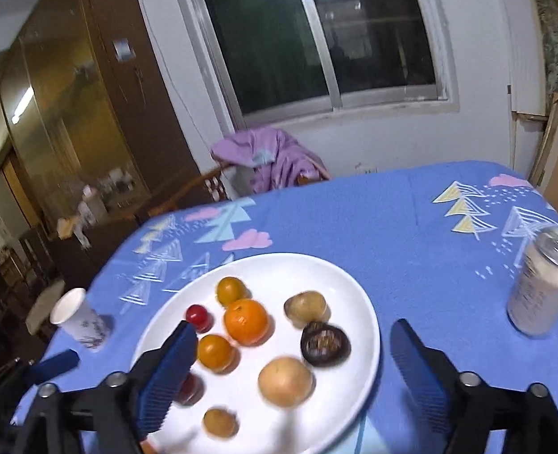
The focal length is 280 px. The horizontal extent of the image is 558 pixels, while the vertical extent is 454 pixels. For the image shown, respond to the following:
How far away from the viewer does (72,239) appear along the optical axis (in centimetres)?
123.6

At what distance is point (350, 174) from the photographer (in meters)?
1.312

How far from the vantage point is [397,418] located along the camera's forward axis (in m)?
0.164

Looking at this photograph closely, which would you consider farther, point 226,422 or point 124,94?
point 124,94

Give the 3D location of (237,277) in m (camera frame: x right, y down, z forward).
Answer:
(-0.053, 0.063, 0.343)

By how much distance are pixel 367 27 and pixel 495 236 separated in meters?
1.218

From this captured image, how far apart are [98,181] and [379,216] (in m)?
1.756

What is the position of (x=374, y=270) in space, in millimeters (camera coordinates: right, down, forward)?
(113, 51, 311)

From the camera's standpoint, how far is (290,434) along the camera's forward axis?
17.4 centimetres

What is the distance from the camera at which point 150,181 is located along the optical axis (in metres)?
1.174

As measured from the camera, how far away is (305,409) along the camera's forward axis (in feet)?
0.625

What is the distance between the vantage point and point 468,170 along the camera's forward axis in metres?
0.415

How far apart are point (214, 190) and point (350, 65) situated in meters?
0.882

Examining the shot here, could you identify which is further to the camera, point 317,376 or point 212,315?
point 212,315

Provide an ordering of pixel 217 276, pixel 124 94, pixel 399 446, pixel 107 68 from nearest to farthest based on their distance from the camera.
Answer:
pixel 399 446
pixel 217 276
pixel 107 68
pixel 124 94

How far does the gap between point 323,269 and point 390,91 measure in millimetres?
1206

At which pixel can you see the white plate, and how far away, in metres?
[364,311], 0.230 metres

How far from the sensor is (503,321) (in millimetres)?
191
